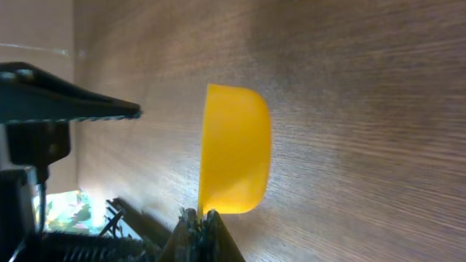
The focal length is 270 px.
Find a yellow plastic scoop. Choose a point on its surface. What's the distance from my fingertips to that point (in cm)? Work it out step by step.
Where the fingertips would meet: at (204, 223), depth ≈ 9.5 cm
Yellow plastic scoop: at (237, 123), depth ≈ 10.4 cm
Ahead = object depth − fingertip depth = 10.4 − 9.5 = 0.9 cm
Right of the fingertips ≈ 1.3 cm
Down from the fingertips ≈ -3.5 cm
Total distance = √(ahead² + right² + down²) = √(0.9² + 1.3² + (-3.5)²) = 3.8 cm
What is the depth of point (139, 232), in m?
0.37
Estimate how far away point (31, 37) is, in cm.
70.8
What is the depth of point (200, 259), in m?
0.07
